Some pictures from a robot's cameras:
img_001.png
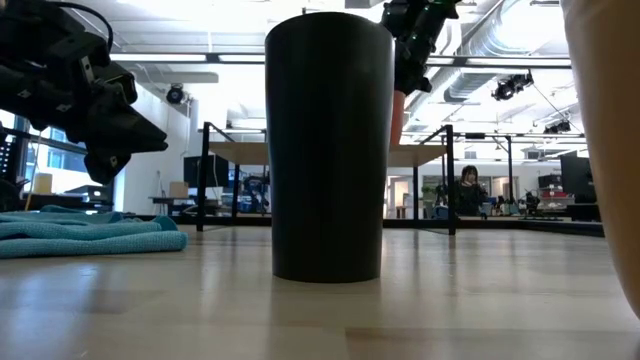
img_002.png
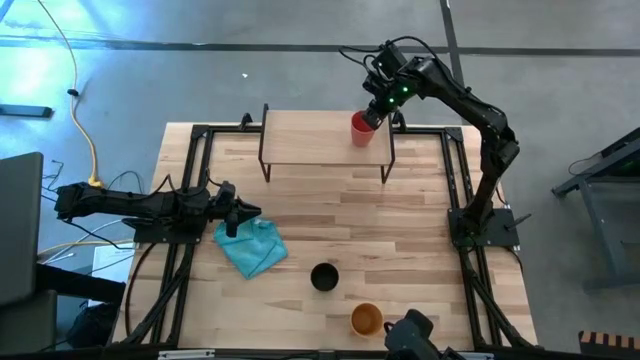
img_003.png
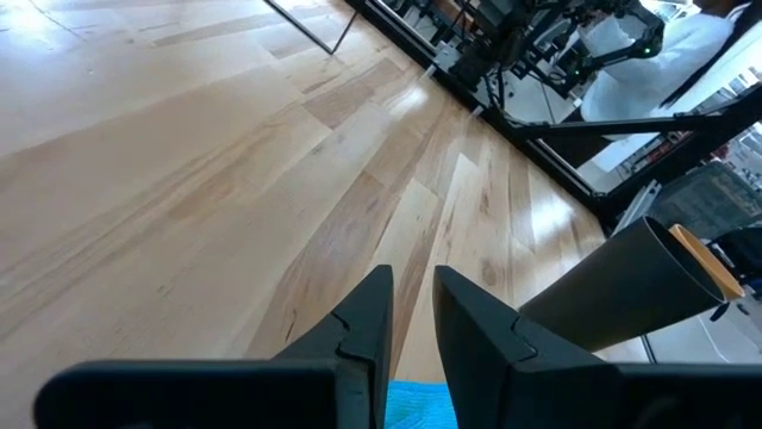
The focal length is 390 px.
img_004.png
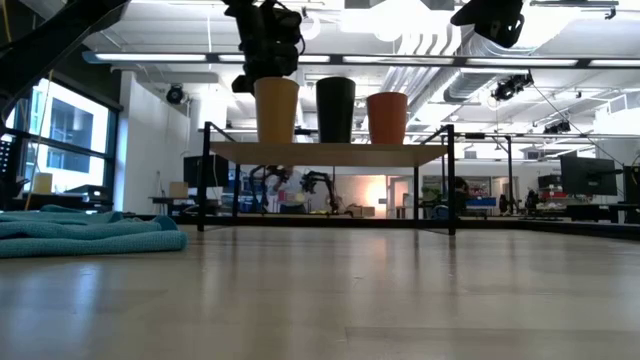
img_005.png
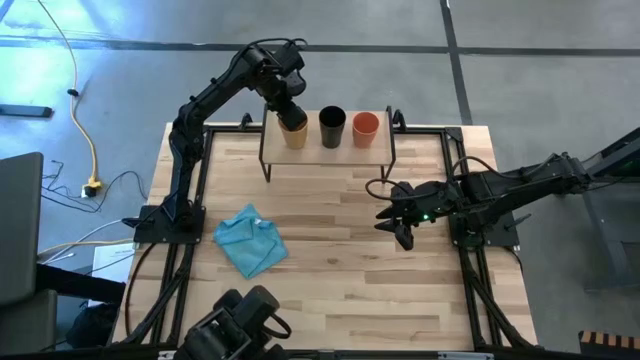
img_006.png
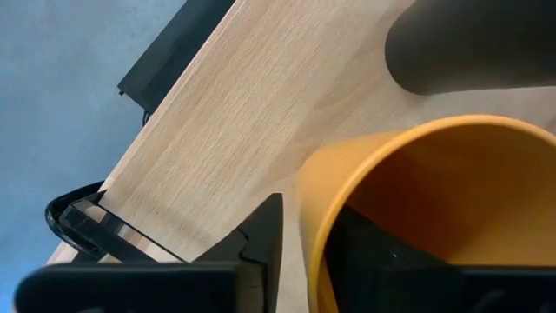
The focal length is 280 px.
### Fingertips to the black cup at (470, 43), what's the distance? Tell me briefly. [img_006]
Estimated at 3.8 in.

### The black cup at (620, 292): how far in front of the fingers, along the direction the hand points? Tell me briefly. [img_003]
I'd say 5.9 in.

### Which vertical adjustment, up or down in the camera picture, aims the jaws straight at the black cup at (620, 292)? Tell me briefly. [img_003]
Move down in the image.

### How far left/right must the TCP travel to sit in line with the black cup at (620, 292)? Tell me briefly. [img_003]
My estimate is 6.4 in right.

